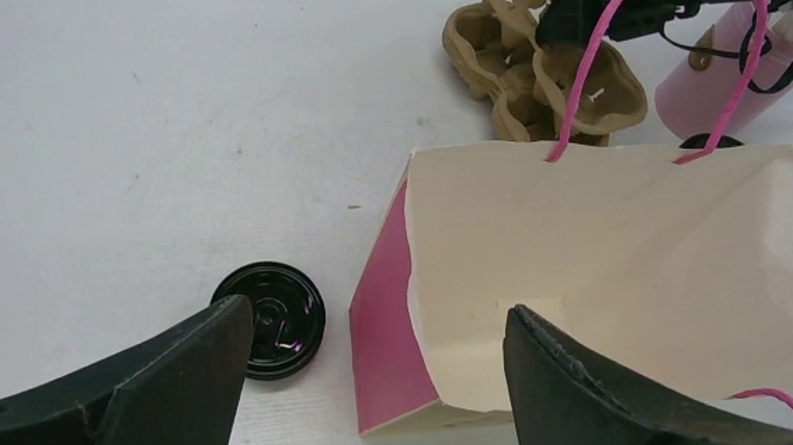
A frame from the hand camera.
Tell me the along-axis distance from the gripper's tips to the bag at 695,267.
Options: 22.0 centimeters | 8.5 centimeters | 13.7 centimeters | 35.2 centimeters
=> 13.7 centimeters
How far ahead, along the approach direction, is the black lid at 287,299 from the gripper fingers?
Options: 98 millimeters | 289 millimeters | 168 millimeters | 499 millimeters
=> 168 millimeters
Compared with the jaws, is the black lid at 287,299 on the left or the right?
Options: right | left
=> left
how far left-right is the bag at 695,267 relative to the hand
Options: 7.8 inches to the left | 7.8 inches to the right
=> 7.8 inches to the right
